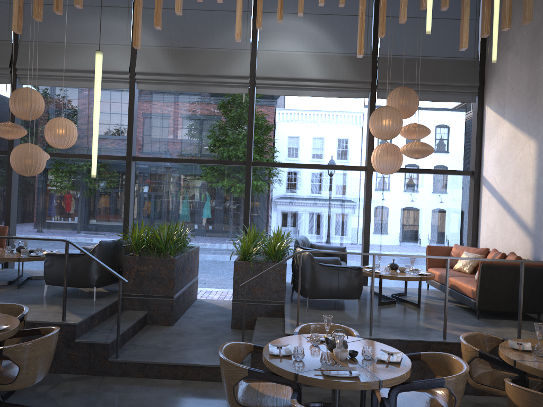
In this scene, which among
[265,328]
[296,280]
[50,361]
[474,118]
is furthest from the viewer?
[474,118]

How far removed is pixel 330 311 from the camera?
593 centimetres

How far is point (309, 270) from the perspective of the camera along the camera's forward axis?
591 centimetres

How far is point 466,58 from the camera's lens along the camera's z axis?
7984mm

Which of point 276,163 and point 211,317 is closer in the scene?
point 211,317

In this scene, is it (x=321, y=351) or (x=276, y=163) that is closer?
(x=321, y=351)

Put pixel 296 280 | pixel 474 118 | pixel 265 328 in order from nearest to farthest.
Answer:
1. pixel 265 328
2. pixel 296 280
3. pixel 474 118

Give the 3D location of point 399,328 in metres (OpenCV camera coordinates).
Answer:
(1.42, 1.39, 5.23)

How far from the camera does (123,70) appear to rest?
804 centimetres

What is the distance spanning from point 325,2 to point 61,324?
646cm

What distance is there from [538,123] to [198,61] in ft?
17.4

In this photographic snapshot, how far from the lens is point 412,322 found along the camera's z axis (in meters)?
5.53

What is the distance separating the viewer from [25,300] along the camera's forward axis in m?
5.76

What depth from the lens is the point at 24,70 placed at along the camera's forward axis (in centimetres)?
813

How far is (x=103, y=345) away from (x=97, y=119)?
7.97ft

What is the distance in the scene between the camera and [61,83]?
8151mm

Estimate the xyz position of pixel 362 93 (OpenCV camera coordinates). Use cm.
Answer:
(156, -188, 804)

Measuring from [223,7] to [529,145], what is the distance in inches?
210

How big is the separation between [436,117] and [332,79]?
18867 millimetres

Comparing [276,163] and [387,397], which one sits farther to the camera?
[276,163]

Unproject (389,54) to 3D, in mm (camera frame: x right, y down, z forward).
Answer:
(2010, -2543, 8010)

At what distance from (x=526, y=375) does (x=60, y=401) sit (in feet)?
12.9

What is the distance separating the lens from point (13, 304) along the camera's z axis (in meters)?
4.65
